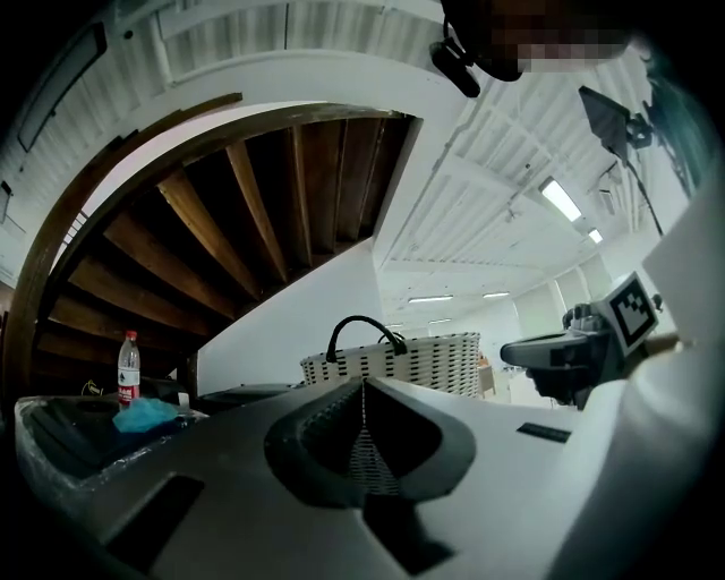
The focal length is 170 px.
- Quick one: depth of the point at <487, 232>? Use centimetres.
- 207.4 cm
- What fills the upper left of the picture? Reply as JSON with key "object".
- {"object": "wooden staircase"}
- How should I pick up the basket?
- Grip it by its dark handle and lift it straight up, keeping it level.
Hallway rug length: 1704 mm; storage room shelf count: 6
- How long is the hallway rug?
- 1704 mm
- Can you see whether the point at <479, 309> or the point at <382, 177> is farther from the camera?
- the point at <479, 309>
- Which is farther out, the point at <460, 372> or the point at <318, 167>?
- the point at <318, 167>
- Quick one: depth of the wooden staircase at <228, 214>? Use centimetres.
- 69.6 cm
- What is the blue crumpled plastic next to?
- It is next to a plastic bottle with a red cap.
